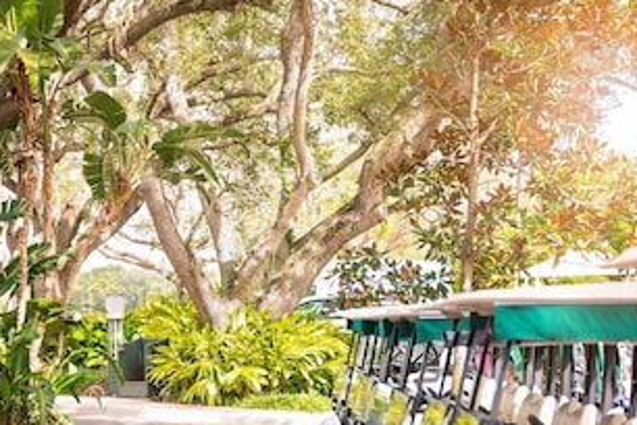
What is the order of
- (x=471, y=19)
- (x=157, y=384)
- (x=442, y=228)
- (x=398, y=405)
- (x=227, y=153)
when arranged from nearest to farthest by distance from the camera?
(x=398, y=405)
(x=471, y=19)
(x=442, y=228)
(x=157, y=384)
(x=227, y=153)

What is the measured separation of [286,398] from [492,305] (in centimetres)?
1721

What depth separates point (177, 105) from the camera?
77.0 feet

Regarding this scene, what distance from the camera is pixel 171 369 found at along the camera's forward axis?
25.3 m

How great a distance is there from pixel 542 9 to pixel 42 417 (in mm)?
7223

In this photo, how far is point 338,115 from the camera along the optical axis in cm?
2821

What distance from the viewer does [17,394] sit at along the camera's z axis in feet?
55.1

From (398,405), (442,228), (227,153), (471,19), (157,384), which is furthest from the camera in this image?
(227,153)

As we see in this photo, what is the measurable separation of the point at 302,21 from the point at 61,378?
332 inches

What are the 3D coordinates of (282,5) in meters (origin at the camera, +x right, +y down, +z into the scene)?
(-0.62, -3.52, 25.70)

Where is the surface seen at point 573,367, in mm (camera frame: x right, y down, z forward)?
(2195, 1338, 13113)

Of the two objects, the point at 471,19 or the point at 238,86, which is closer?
the point at 471,19

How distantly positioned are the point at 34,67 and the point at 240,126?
47.8 ft

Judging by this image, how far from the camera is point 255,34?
2745cm

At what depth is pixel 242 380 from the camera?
24295 millimetres

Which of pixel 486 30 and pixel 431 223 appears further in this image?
pixel 431 223

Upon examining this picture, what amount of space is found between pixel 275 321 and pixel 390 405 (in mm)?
15749

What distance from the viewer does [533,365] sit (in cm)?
1372

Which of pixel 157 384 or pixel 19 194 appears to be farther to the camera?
pixel 157 384

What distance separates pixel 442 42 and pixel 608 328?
1474cm

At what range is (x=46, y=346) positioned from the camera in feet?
56.8

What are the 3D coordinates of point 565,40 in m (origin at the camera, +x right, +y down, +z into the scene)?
(2.76, -1.93, 17.14)

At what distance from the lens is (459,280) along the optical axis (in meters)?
19.8
